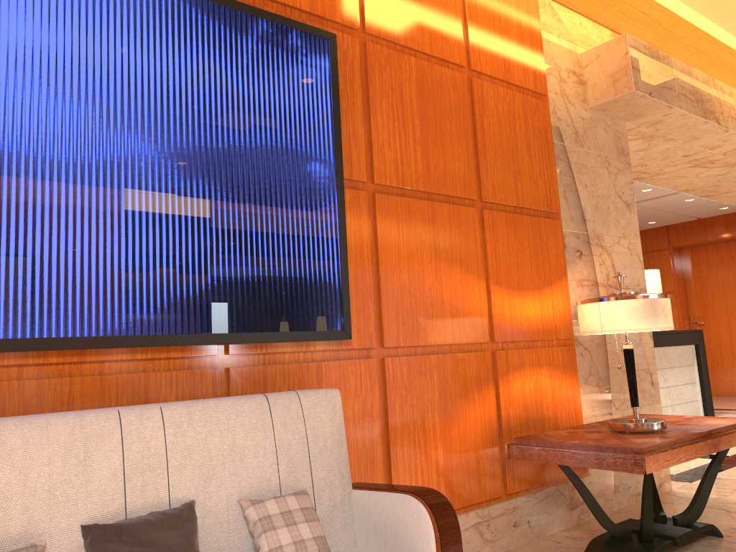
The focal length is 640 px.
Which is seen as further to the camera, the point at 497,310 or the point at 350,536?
the point at 497,310

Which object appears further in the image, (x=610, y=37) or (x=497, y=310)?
(x=610, y=37)

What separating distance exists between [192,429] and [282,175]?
44.8 inches

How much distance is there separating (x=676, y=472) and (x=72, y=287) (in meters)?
4.81

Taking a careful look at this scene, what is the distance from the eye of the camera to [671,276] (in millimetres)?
11551

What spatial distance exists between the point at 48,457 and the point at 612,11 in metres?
4.99

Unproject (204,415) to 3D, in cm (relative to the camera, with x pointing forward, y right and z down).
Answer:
(213, -55, 55)

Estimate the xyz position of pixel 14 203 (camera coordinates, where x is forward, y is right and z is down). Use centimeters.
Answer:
(206, -114, -15)

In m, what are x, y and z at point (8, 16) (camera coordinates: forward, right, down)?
(2.14, -1.21, -0.79)

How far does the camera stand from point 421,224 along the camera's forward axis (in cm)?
329

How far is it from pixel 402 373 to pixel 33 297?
165cm

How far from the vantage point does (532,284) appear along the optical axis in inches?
150

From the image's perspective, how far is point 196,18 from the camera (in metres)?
2.59

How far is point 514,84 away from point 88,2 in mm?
2587

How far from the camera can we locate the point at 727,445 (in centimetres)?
313

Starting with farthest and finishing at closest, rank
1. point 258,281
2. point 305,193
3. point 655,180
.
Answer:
point 655,180, point 305,193, point 258,281

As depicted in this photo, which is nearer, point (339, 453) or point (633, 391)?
point (339, 453)

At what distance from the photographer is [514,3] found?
13.6ft

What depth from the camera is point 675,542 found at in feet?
10.1

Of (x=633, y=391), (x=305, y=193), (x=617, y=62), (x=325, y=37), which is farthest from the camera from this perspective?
(x=617, y=62)

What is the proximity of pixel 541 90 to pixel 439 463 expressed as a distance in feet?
8.15

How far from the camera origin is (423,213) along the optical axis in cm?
331

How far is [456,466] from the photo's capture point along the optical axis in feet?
10.4
